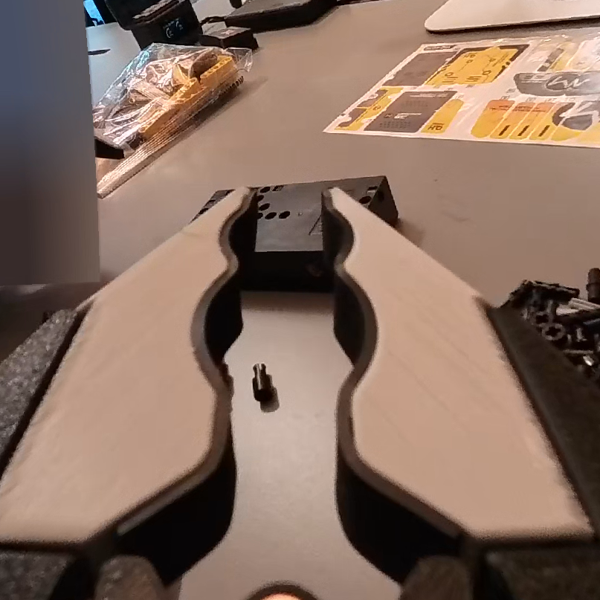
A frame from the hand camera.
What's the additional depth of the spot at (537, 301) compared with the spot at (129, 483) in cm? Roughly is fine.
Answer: Roughly 15 cm farther from the camera.
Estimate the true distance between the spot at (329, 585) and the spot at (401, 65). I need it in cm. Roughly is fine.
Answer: Approximately 38 cm.
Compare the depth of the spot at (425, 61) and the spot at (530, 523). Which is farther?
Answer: That would be the spot at (425, 61).
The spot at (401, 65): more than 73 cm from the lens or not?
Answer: No.
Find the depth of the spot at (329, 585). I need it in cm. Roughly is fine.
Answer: Close to 18 cm.
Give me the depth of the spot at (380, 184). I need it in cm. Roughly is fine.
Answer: 28 cm or so.
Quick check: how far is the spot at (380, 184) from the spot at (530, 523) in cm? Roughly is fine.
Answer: 23 cm or so.
